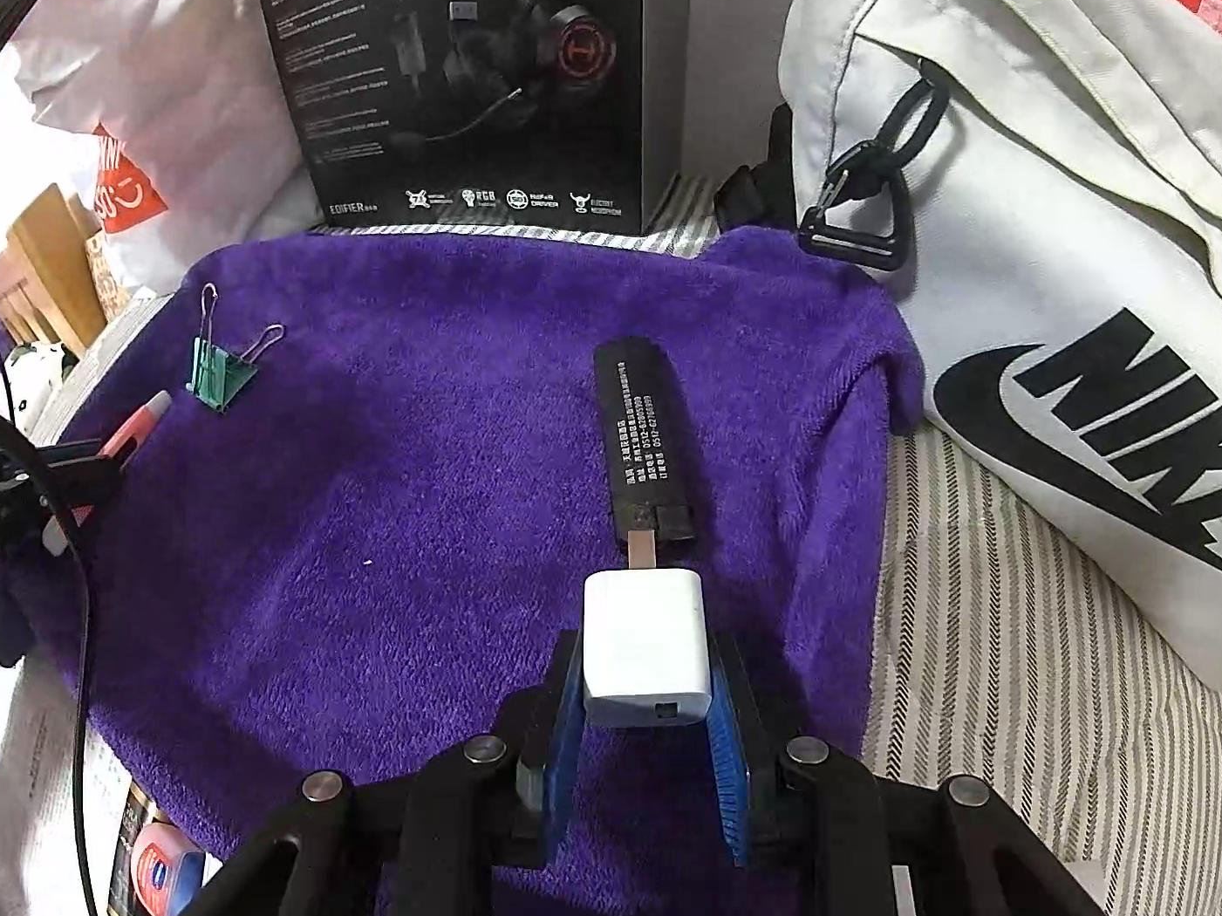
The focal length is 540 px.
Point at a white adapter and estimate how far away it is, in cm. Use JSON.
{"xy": [646, 674], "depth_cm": 10.3}
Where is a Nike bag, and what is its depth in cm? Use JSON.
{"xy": [1049, 317], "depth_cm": 10.3}
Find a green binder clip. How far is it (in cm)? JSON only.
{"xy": [215, 375], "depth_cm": 17.2}
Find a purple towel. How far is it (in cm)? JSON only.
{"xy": [331, 569], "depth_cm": 14.2}
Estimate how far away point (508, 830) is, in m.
0.064
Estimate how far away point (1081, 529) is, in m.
0.136
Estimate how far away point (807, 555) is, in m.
0.130
